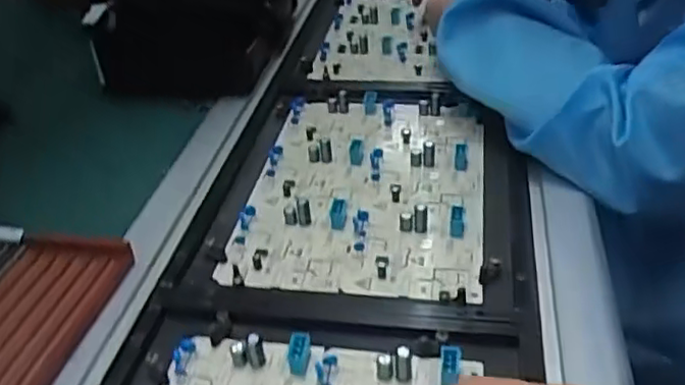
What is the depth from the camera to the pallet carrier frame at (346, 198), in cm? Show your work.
Edge pixels: (161, 278), (524, 301)
Physical size across the line of sight ≈ 30.2 cm
Apparent size = √((524 − 161)² + (301 − 278)²) = 364 px
Focal length ≈ 680 px
Distance from the camera = focal length × physical size ÷ apparent size = 680 × 30.2 ÷ 364 = 56.4 cm
